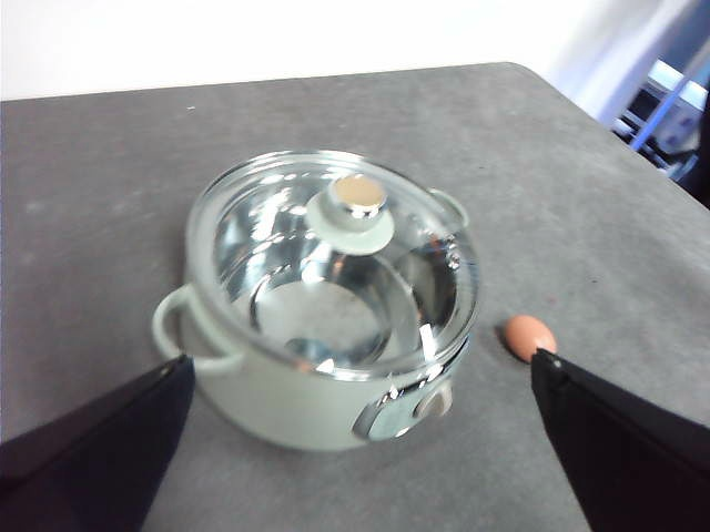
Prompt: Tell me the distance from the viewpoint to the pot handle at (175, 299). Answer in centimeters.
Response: 35.6 cm.

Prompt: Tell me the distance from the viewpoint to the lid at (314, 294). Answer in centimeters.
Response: 51.1 cm.

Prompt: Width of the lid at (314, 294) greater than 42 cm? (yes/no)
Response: No.

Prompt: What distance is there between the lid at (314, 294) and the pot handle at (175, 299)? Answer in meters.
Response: 0.175 m.

